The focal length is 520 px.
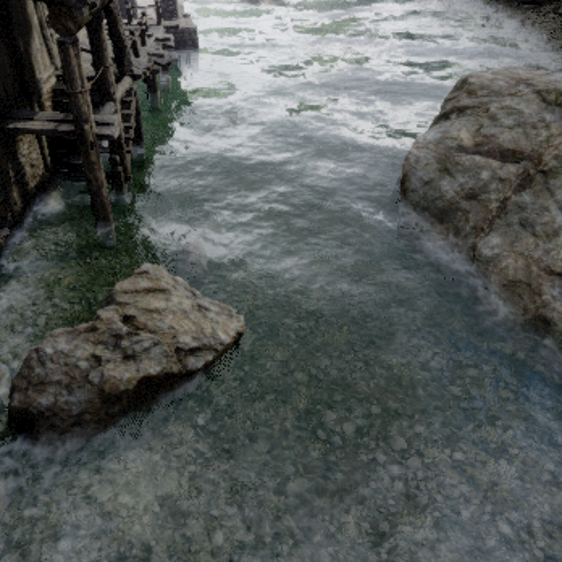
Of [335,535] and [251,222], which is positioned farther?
[251,222]

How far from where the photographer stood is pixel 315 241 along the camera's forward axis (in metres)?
13.3

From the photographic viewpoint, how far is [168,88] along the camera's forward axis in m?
22.0

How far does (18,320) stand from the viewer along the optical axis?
973 cm

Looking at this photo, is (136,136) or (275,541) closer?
(275,541)

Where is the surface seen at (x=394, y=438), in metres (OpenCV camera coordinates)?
(1.78, 2.57, 8.45)

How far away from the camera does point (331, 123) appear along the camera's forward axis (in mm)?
19715

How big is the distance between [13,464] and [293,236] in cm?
855

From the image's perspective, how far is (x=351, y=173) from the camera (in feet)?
53.9

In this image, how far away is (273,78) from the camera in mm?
24095

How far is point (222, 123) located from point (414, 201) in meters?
8.52

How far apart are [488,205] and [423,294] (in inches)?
84.6

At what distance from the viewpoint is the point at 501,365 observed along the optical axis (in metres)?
9.94

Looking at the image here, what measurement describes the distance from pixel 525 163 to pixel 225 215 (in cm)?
678

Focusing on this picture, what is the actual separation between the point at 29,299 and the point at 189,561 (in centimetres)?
660

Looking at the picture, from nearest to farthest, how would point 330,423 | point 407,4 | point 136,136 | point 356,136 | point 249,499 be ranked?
point 249,499 → point 330,423 → point 136,136 → point 356,136 → point 407,4

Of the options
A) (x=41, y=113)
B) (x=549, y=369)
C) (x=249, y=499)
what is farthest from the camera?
(x=41, y=113)

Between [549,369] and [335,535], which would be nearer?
[335,535]

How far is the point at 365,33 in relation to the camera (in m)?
29.7

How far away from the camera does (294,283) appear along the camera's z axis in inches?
466

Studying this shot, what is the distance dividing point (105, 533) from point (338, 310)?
6462 mm

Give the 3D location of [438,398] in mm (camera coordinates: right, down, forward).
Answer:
(2643, 2070, 9266)

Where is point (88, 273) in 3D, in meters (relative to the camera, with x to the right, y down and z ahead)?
(-4.41, -0.16, 11.33)
